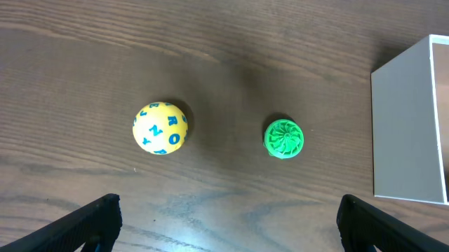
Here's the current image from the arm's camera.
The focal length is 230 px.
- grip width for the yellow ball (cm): 6.3
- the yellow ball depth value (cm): 25.7
